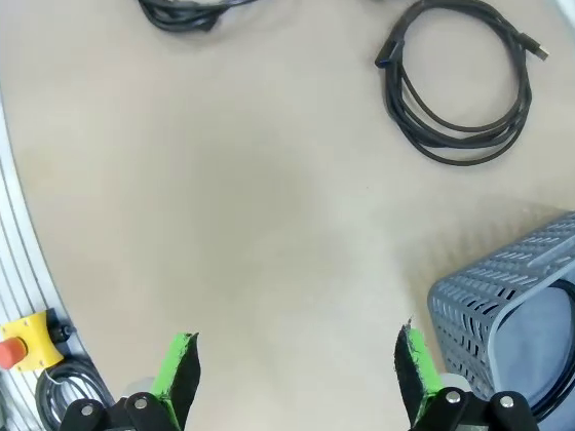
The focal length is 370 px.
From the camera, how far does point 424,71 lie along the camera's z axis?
0.302 metres

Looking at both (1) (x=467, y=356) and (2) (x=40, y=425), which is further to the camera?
(2) (x=40, y=425)

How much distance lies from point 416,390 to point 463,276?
0.691 feet

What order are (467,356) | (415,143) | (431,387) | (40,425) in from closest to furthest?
(431,387), (467,356), (415,143), (40,425)

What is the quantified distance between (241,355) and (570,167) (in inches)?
14.76

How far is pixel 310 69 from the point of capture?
302 mm

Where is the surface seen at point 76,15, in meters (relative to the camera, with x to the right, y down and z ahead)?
(-0.218, -0.208, 0.299)

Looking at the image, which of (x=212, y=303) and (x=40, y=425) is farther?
(x=40, y=425)

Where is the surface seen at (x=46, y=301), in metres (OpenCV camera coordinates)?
(-0.350, 0.119, 0.448)

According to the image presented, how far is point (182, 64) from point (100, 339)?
0.850 feet

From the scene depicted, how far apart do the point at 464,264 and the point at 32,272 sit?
548 mm

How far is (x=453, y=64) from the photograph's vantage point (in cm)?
30.2

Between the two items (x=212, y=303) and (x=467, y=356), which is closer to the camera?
(x=467, y=356)

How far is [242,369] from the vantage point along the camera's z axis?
302 millimetres

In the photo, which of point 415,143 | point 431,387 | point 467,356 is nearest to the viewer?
point 431,387

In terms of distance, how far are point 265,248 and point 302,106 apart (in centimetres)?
12.2

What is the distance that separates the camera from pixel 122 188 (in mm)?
300

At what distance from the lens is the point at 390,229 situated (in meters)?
0.303

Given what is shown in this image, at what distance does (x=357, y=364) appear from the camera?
30.3cm

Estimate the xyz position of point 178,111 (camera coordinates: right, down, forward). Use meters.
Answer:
(-0.094, -0.090, 0.301)

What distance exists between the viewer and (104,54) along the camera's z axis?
0.984 feet

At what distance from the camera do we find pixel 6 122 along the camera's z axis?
29.9cm

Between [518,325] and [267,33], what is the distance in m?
0.359
